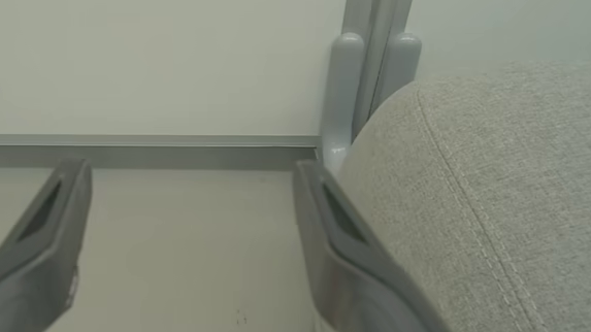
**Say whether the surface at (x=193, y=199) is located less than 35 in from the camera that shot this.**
yes

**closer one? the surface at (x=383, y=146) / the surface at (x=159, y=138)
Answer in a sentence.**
The surface at (x=383, y=146) is closest.

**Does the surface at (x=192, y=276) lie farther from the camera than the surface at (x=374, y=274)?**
yes

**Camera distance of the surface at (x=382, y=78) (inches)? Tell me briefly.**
Looks like 26.1 in.

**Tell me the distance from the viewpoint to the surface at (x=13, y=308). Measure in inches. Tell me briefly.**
Estimated at 2.8 in.

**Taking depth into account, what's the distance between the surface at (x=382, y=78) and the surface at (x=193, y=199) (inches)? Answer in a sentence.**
I get 11.6 in.

